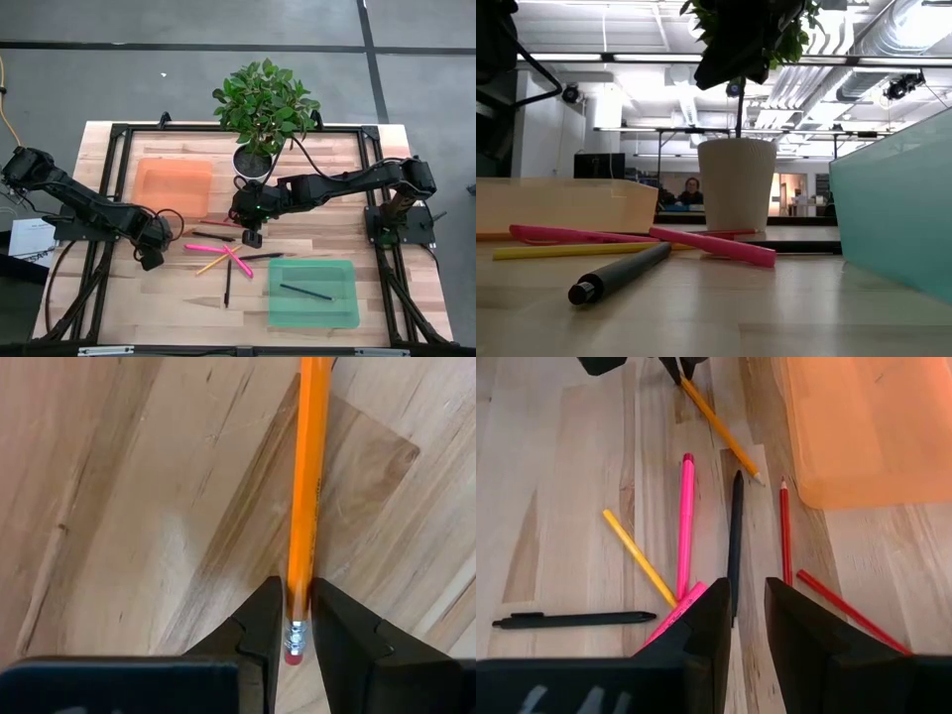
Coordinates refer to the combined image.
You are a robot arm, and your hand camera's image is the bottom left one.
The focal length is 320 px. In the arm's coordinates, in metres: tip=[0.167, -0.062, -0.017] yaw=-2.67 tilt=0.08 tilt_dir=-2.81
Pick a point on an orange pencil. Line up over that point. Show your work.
Orange pencil: pixel (306, 486)
Where the gripper would land: (300, 588)
Offset right in the picture ≈ 0.000 m
Offset up in the picture ≈ 0.037 m
Picture right, in the arm's axes = (cos(yaw), sin(yaw)) = (cos(-2.67), sin(-2.67)) = (-0.891, -0.454)
Picture up, in the arm's axes = (-sin(yaw), cos(yaw)) = (0.454, -0.891)
Move = offset right × picture right + offset up × picture up = 0.000 × (-0.891, -0.454) + 0.037 × (0.454, -0.891) = (0.017, -0.033) m
Goal = tip + move = (0.167, -0.062) + (0.017, -0.033) = (0.184, -0.095) m
Distance to move = √(0.017² + (-0.033)²) = 0.037 m
Already lined up (within 0.02 m)? 0.037 ≥ 0.02, so no
